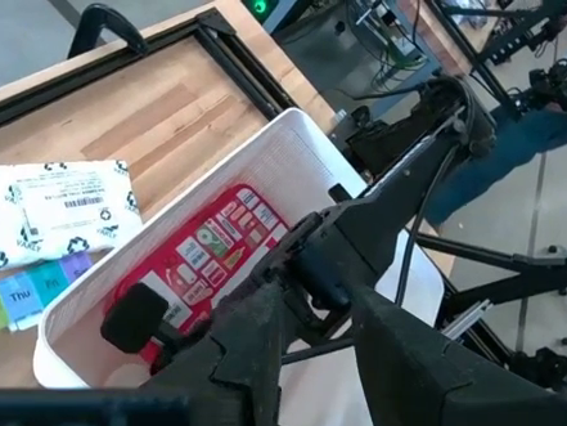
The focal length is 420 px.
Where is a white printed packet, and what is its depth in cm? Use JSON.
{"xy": [43, 211], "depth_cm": 44.6}
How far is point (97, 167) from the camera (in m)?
0.498
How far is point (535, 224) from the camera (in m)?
3.467
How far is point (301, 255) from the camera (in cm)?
30.9
